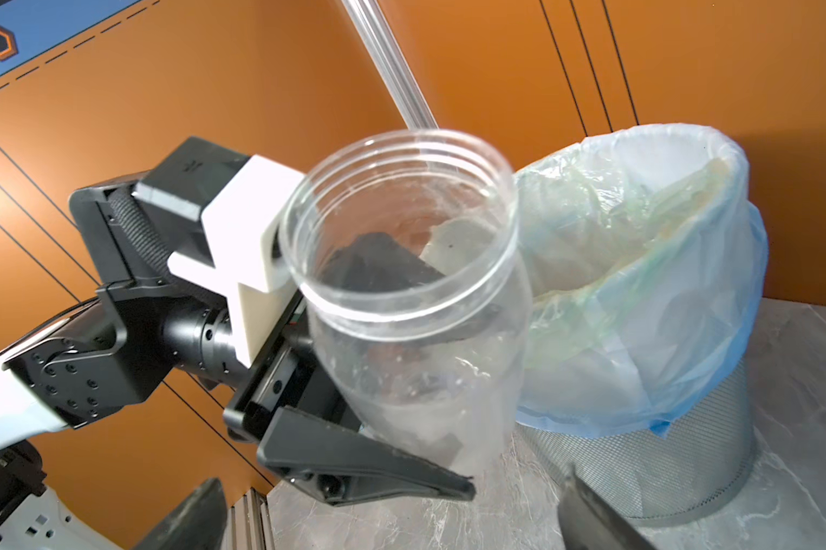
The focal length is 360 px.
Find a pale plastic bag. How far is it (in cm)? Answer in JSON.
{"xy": [657, 280], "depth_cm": 20.3}
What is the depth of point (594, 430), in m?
0.271
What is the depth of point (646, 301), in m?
0.207
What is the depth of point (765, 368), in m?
0.397
